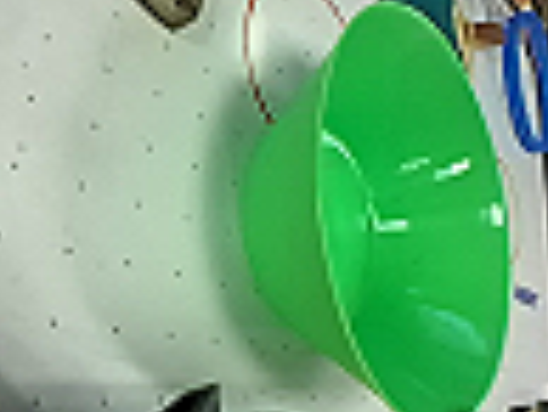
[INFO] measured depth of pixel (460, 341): 307 mm.
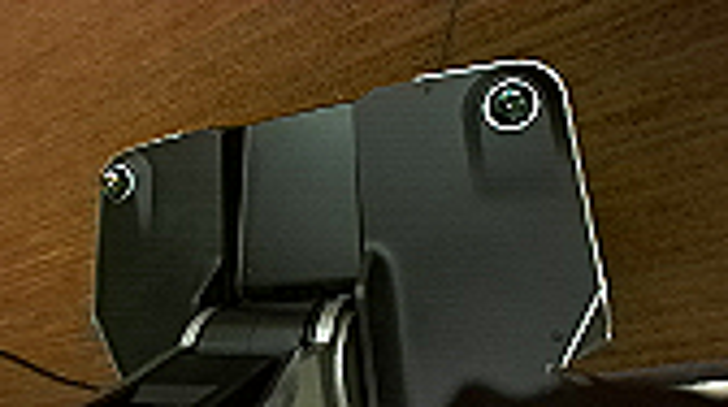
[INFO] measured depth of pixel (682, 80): 569 mm.
